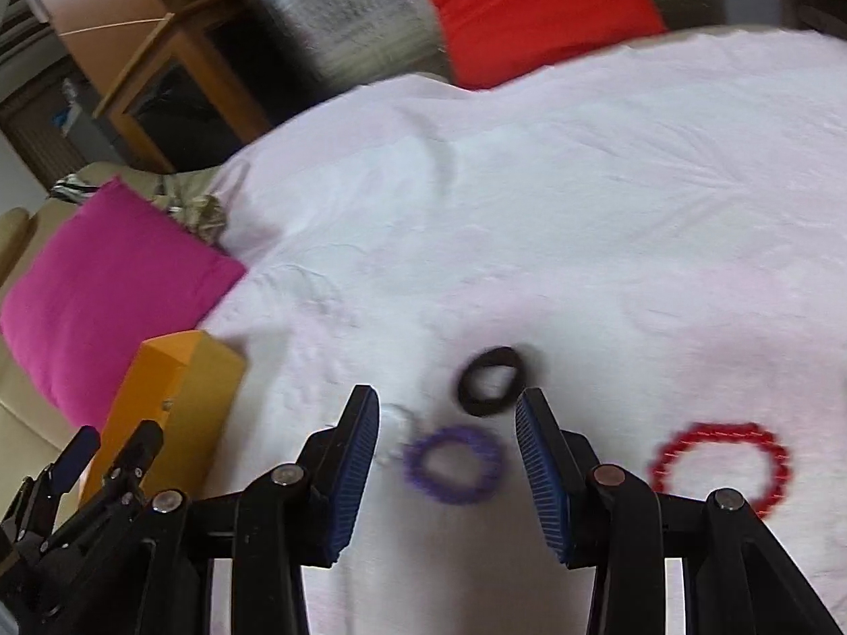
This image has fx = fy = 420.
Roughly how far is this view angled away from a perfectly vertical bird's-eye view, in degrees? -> 49
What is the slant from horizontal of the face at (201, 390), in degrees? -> 90
